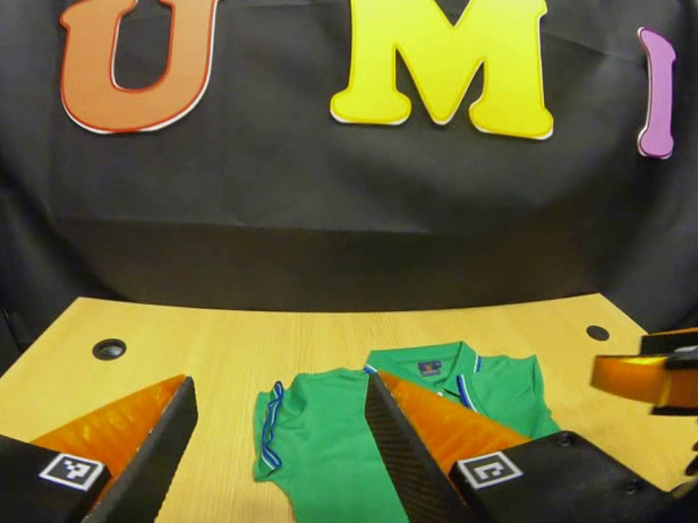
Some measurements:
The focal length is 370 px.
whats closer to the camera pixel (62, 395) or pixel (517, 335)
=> pixel (62, 395)
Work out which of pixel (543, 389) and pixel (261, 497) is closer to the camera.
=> pixel (261, 497)
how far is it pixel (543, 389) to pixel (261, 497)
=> 39.2 cm
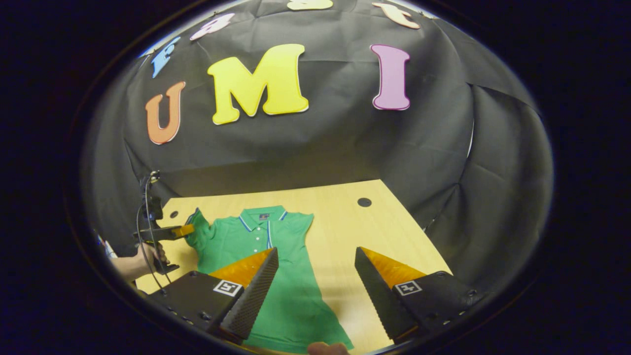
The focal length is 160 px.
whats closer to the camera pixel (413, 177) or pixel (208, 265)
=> pixel (208, 265)
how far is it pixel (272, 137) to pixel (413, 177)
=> 61.6 cm
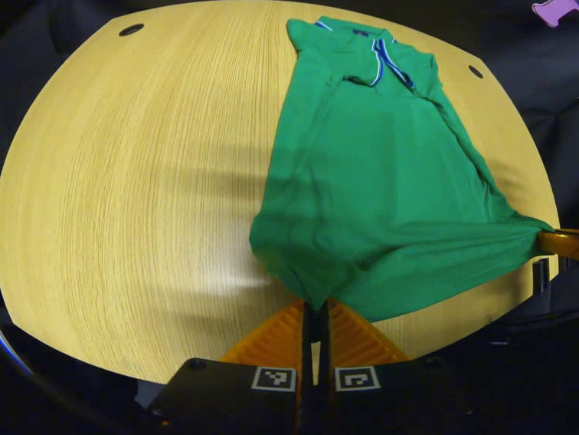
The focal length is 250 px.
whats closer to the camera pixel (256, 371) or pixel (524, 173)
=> pixel (256, 371)
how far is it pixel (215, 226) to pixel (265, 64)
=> 31.7 cm
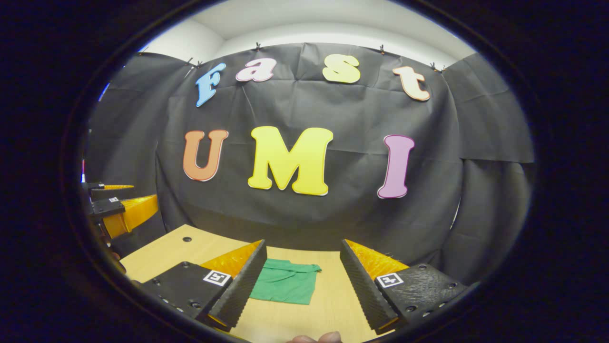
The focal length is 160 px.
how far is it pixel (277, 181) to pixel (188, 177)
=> 51.5 cm
